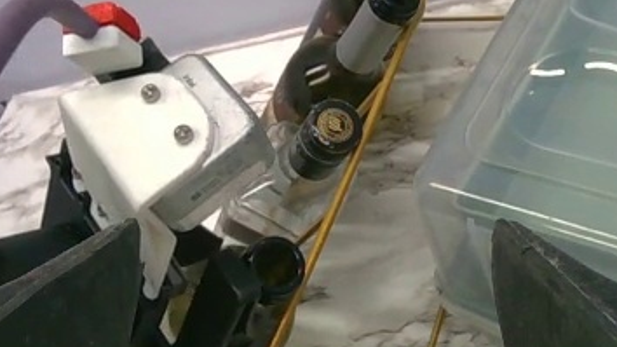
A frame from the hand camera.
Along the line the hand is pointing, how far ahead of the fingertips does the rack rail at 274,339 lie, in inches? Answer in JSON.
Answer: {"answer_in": 2.1}
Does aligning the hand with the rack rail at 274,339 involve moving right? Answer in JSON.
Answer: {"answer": false}
